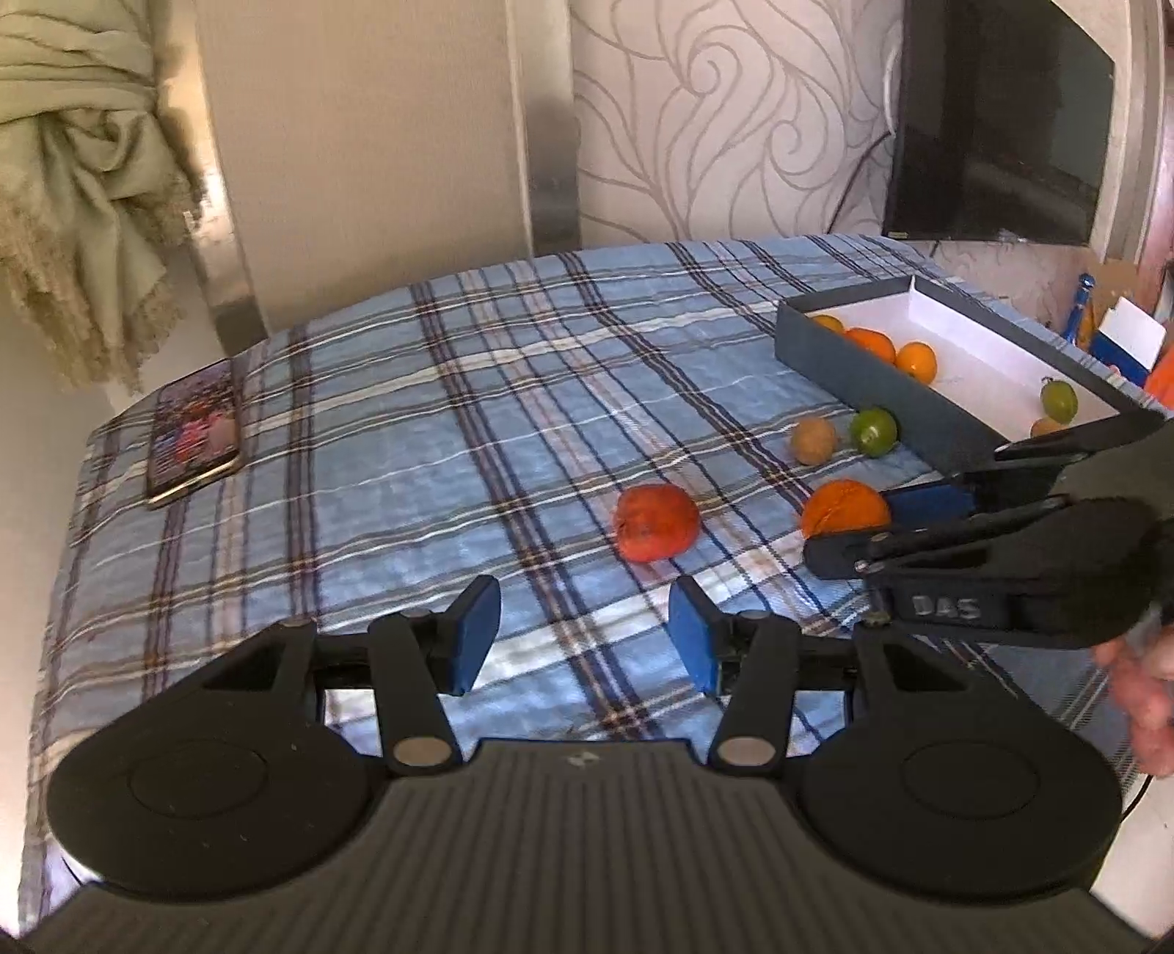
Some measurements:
Quick one: is the red fruit @ (655, 523) under 0.07m wide? Yes
Of the phone @ (195, 434) and the TV @ (999, 125), which sits deeper in the scene? TV
Checking: how far is the TV @ (999, 125) from the red fruit @ (655, 523)? In m, please. Just the number. 0.941
